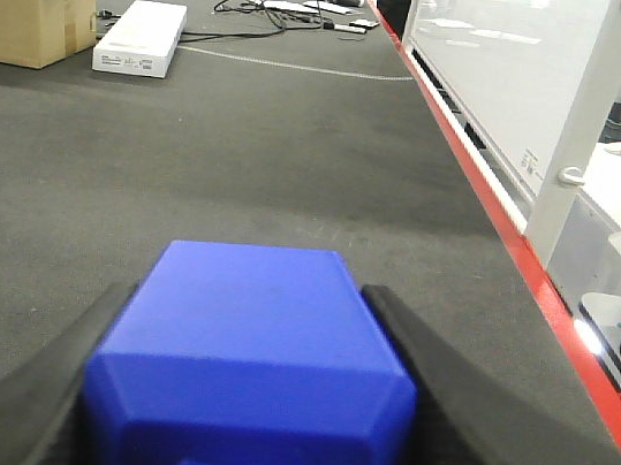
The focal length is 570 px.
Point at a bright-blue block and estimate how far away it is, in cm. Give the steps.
Pixel: (248, 364)
Edge pixels: (90, 360), (396, 360)
Apparent span = 396 − 90 = 306 px
Real span ≈ 4.6 cm
Depth = focal length × real span ÷ apparent span = 570 × 4.6 ÷ 306 = 8.6 cm
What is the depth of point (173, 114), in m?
0.954
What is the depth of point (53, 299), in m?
0.496
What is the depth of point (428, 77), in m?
1.406
